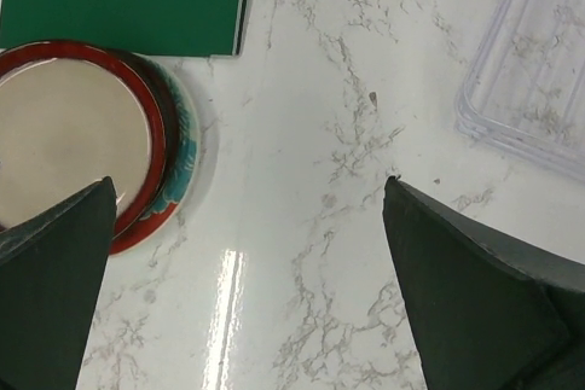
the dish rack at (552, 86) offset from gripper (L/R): Right by 11 inches.
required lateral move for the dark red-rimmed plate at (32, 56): Left.
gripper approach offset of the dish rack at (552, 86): 8 inches.
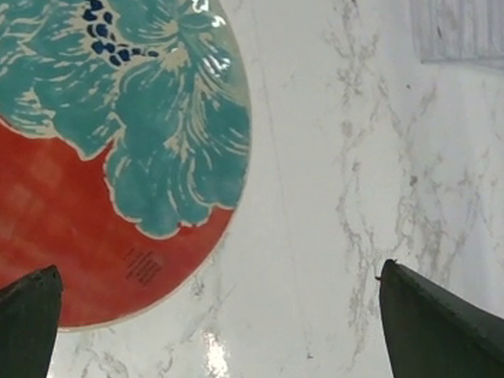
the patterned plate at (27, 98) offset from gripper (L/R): Left by 4 inches.
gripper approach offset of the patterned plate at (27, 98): 5 inches.
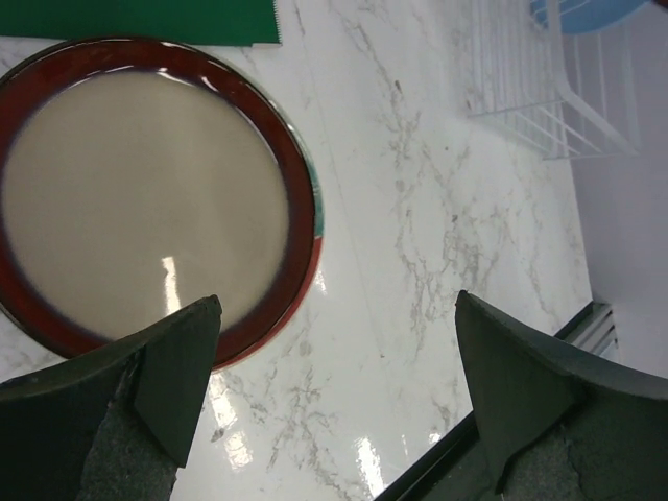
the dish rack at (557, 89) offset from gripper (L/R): Right by 8 inches.
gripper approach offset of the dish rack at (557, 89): 11 inches.
